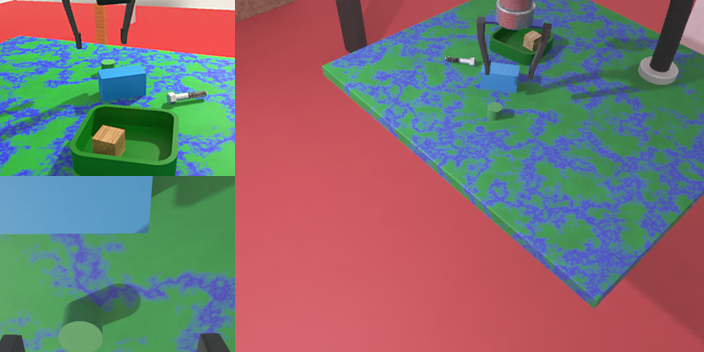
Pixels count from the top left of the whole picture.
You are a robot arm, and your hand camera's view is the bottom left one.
Moving forward 64mm along where it's aimed, does the hand stay short of the block?
no
what's the in-plane offset to the block from the tool tip's line
Measure in mm. No need to be exact.
left by 24mm; up by 58mm
Forward gap along the gripper's axis between gripper tips and the cylinder (mm)? No need to be exact.
about 53mm
Is the cylinder left or right of the robot hand?
left
